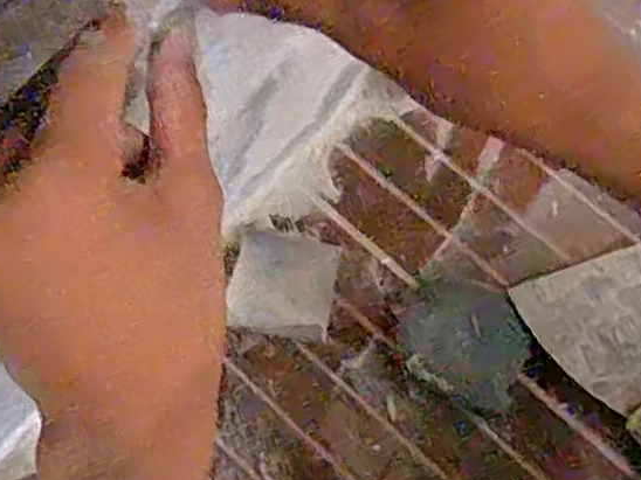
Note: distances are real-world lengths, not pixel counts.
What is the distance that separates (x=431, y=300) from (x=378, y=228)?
0.195 feet

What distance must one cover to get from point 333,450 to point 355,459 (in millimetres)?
14

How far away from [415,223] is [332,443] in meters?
0.152

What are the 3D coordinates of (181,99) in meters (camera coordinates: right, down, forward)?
(-0.043, -0.043, 0.222)

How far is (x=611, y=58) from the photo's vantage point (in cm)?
51.1

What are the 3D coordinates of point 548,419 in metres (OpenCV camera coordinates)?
(0.138, 0.110, 0.436)

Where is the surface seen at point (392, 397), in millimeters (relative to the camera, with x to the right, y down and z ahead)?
(44, 98, 438)

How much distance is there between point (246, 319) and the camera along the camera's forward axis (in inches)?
17.43

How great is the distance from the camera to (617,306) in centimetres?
45.0

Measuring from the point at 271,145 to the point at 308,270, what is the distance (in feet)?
0.293

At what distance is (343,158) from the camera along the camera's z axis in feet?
1.601

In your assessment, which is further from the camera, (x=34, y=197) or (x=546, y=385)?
(x=546, y=385)

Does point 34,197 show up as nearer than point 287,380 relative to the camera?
Yes

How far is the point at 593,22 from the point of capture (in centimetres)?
51.5

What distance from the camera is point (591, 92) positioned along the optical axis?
510 millimetres

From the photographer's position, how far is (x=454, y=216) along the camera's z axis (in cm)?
47.4

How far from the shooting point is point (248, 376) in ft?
1.434

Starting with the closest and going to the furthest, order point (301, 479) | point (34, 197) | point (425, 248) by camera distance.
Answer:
point (34, 197) → point (301, 479) → point (425, 248)

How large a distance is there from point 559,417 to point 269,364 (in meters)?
0.179

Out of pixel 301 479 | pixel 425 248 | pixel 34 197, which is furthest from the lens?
pixel 425 248

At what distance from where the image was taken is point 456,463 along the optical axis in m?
0.429

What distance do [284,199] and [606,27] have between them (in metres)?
0.254
